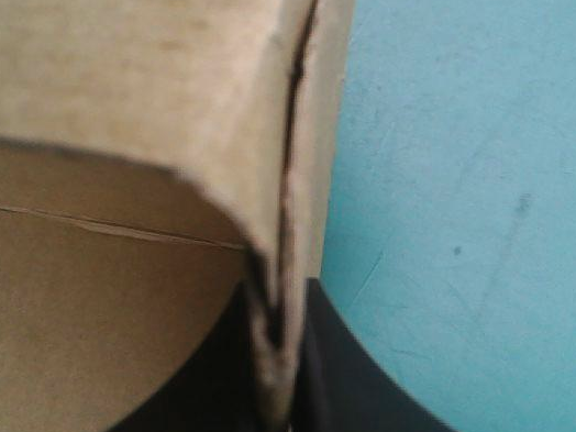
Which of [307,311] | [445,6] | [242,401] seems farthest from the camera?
[445,6]

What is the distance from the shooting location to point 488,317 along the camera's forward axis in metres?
0.268

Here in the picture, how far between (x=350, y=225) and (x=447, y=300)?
0.058 metres

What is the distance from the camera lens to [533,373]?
0.885 feet

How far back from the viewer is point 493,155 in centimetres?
26.3

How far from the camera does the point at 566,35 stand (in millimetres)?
258

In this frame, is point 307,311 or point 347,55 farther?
point 347,55

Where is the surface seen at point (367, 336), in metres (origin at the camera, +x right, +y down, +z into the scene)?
(0.039, 0.058, 0.271)

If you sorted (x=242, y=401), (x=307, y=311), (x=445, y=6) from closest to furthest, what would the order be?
(x=242, y=401) < (x=307, y=311) < (x=445, y=6)

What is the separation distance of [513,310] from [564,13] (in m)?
0.143

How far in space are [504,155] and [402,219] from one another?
0.057 meters

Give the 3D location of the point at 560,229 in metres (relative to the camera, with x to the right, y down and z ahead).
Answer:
(0.128, 0.006, 0.264)

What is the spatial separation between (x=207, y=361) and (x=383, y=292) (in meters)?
0.193

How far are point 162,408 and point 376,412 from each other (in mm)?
28

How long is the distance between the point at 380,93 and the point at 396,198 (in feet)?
0.169

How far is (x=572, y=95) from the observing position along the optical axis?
260 mm

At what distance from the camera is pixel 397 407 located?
0.248 feet

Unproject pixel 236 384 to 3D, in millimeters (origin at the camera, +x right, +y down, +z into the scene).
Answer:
(-7, 24, 80)

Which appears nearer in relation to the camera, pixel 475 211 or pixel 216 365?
pixel 216 365

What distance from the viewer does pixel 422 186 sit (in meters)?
0.266

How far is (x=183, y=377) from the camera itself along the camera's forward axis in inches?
3.21

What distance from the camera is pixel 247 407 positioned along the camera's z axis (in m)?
0.076

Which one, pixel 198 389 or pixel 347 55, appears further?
pixel 347 55
